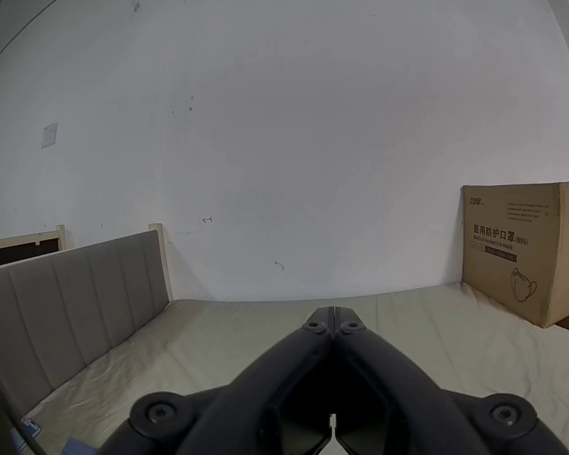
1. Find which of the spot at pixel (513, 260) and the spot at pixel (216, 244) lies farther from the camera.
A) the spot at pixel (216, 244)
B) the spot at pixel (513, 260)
A) the spot at pixel (216, 244)
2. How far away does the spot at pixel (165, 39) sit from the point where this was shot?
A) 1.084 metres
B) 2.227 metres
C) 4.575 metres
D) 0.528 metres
A) 1.084 metres
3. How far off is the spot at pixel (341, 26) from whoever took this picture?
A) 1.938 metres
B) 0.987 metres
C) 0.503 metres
B) 0.987 metres
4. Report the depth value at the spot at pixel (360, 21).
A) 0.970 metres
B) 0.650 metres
A) 0.970 metres
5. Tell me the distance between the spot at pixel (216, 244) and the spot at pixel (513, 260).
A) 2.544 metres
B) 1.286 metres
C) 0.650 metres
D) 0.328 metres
B) 1.286 metres
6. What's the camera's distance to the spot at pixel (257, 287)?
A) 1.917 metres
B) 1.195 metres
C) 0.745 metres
B) 1.195 metres
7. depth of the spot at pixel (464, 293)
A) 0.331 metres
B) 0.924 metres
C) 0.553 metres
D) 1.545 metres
B) 0.924 metres
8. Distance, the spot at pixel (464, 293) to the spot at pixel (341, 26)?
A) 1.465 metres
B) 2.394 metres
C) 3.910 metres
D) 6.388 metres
A) 1.465 metres
